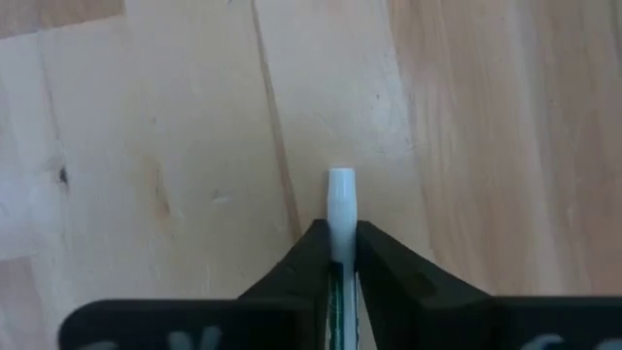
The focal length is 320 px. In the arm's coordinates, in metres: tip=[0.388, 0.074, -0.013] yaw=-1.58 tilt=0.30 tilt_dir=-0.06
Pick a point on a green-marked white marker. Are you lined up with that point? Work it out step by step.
Green-marked white marker: at (339, 210)
Spot straight below the gripper: (342, 229)
Gap right in the picture ~ -0.002 m
Gap up in the picture ~ 0.007 m
Picture right, in the arm's axes = (cos(yaw), sin(yaw)) = (cos(-1.58), sin(-1.58)) = (-0.009, -1.000)
Picture up, in the arm's axes = (-sin(yaw), cos(yaw)) = (1.000, -0.009)
Move = gap right * picture right + gap up * picture up = -0.002 * (-0.009, -1.000) + 0.007 * (1.000, -0.009) = (0.007, 0.002) m
Target = tip + move = (0.388, 0.074) + (0.007, 0.002) = (0.395, 0.076) m
Distance to move = sqrt(0.007**2 + 0.002**2) = 0.007 m
Lined up (within 0.02 m)? 0.007 < 0.02, so yes
